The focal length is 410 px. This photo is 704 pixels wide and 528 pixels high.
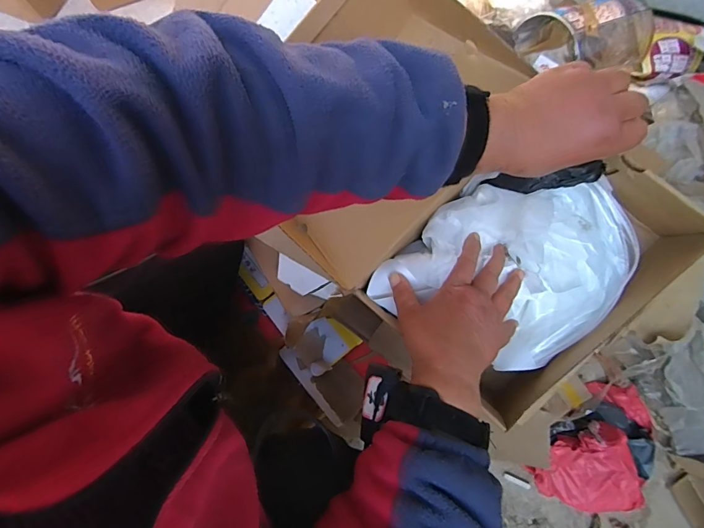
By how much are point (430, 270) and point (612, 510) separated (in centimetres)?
50.5

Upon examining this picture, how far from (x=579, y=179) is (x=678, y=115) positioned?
475 mm

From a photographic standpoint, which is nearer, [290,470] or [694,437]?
[290,470]

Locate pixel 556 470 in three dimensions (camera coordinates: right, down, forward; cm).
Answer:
(30.4, 30.8, 61.3)

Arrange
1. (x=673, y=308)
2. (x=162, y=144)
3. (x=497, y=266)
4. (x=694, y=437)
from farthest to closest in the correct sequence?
(x=694, y=437) > (x=673, y=308) > (x=497, y=266) > (x=162, y=144)

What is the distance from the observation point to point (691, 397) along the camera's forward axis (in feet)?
1.881

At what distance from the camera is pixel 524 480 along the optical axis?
2.119 feet

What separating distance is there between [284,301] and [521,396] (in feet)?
1.044

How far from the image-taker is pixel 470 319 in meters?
0.375

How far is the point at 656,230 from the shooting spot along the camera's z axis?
0.473 metres

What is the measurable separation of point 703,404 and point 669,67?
1.818 feet

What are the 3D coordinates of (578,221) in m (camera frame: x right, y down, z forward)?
(0.237, -0.045, 0.430)

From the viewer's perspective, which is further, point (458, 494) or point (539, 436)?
point (539, 436)

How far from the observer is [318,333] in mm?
609

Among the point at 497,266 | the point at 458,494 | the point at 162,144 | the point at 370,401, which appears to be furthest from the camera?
the point at 497,266

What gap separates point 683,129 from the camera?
2.142 ft

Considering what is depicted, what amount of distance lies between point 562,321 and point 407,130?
301 millimetres

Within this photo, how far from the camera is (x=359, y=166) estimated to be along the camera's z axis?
26.4 cm

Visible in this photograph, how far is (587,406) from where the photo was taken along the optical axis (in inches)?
23.35

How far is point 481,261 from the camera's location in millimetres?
429

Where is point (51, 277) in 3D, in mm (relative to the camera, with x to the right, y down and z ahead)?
(-148, 7, 203)

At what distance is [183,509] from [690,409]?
65.7cm
